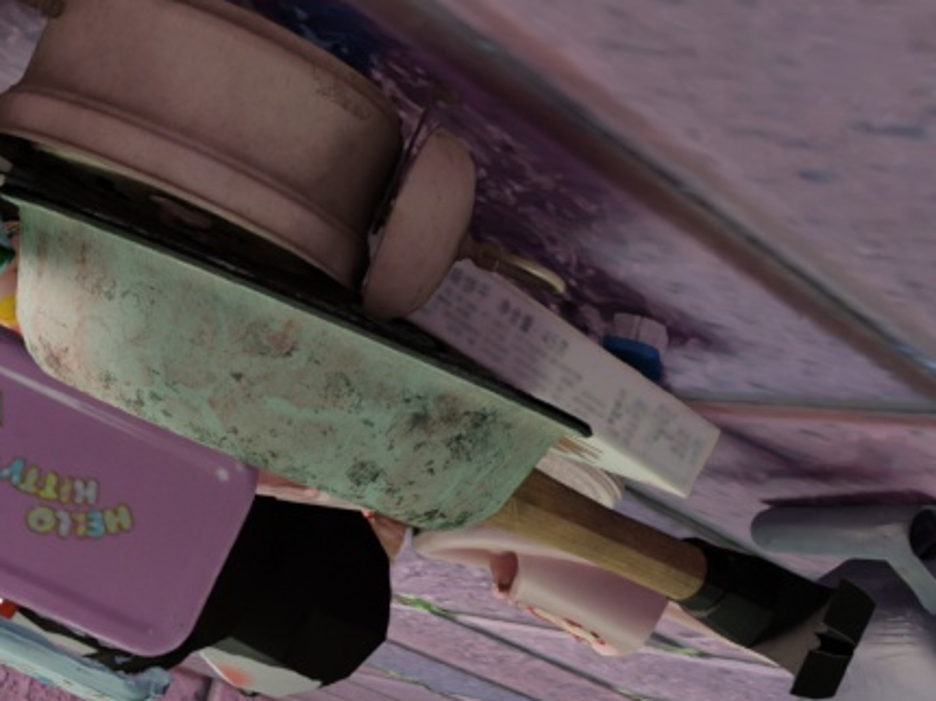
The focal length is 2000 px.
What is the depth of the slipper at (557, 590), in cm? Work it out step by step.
Edge pixels: (425, 534), (639, 650)
Physical size parallel to the image plane ≈ 11.7 cm
Size in pixels = √((639 − 425)² + (650 − 534)²) = 243 px
Distance from the camera = focal length × physical size ÷ size in pixels = 2000 × 11.7 ÷ 243 = 96.3 cm
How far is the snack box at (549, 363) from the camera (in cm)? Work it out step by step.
Edge pixels: (431, 294), (696, 480)
Physical size parallel to the image plane ≈ 9.4 cm
Size in pixels = √((696 − 431)² + (480 − 294)²) = 324 px
Distance from the camera = focal length × physical size ÷ size in pixels = 2000 × 9.4 ÷ 324 = 58.0 cm
